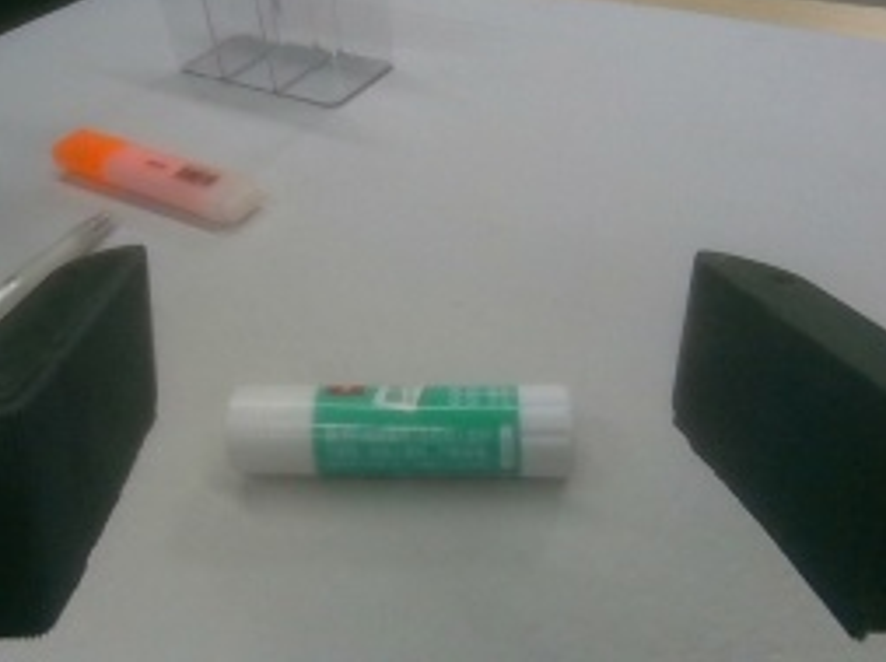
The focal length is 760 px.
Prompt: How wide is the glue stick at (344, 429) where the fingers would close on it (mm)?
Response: Approx. 24 millimetres

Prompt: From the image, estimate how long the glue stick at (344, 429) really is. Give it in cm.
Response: Approx. 9.4 centimetres

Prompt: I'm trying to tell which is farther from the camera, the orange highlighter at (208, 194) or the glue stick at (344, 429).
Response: The orange highlighter

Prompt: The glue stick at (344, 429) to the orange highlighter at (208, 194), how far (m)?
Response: Approx. 0.155 metres

